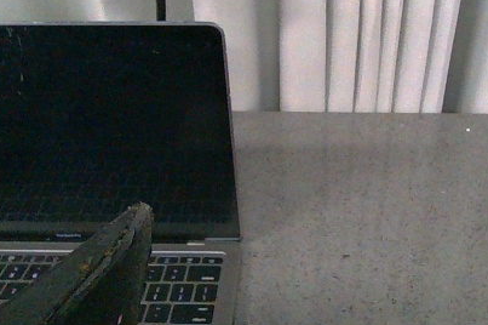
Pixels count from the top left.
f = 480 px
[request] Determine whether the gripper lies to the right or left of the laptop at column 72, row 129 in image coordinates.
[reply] right
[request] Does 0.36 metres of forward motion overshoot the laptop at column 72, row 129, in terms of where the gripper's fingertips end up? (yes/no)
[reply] Yes.
